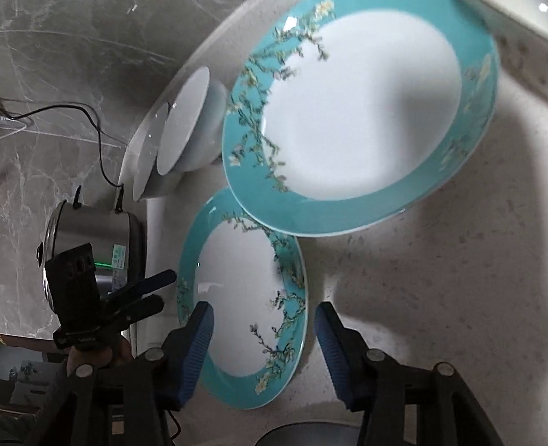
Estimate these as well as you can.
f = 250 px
[INFO] the spot at [251, 135] observed depth (inches): 7
[INFO] sensor-to-spot at [204, 420] distance (inches): 8
[INFO] the spot at [97, 220] depth (from camera) (inches): 14
[INFO] the spot at [115, 67] depth estimate (inches): 9
[INFO] the spot at [320, 68] compared to the spot at [436, 79], nearer: spot at [436, 79]
[INFO] line length the spot at [204, 420] to the spot at [436, 79] (inches): 14
